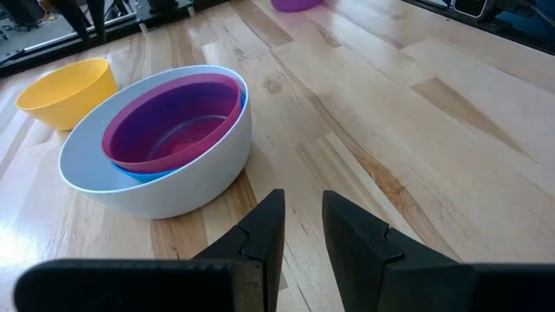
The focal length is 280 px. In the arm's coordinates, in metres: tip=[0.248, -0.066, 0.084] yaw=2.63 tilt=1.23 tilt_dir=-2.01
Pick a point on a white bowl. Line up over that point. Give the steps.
White bowl: pixel (187, 177)
Spot straight below the gripper: (327, 301)
Error right in the image ≈ -0.079 m
Error up in the image ≈ 0.063 m
Image right, in the arm's axes = (cos(yaw), sin(yaw)) = (cos(2.63), sin(2.63)) = (-0.872, 0.490)
Image up, in the arm's axes = (-sin(yaw), cos(yaw)) = (-0.490, -0.872)
Move = error right · image right + error up · image up = -0.079 · (-0.872, 0.490) + 0.063 · (-0.490, -0.872) = (0.038, -0.094) m
New position = tip + move = (0.248, -0.066) + (0.038, -0.094) = (0.286, -0.160) m
Length of the move = √(0.038² + (-0.094)²) = 0.101 m
Lined up already (within 0.02 m)? 0.101 ≥ 0.02, so no
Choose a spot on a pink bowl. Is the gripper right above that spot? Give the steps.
Pink bowl: pixel (173, 121)
Spot straight below the gripper: (327, 301)
Error right in the image ≈ -0.132 m
Error up in the image ≈ 0.174 m
Image right, in the arm's axes = (cos(yaw), sin(yaw)) = (cos(2.63), sin(2.63)) = (-0.872, 0.490)
Image up, in the arm's axes = (-sin(yaw), cos(yaw)) = (-0.490, -0.872)
Move = error right · image right + error up · image up = -0.132 · (-0.872, 0.490) + 0.174 · (-0.490, -0.872) = (0.030, -0.216) m
New position = tip + move = (0.248, -0.066) + (0.030, -0.216) = (0.278, -0.282) m
Length of the move = √(0.030² + (-0.216)²) = 0.218 m
Lined up (within 0.02 m)? 0.218 ≥ 0.02, so no
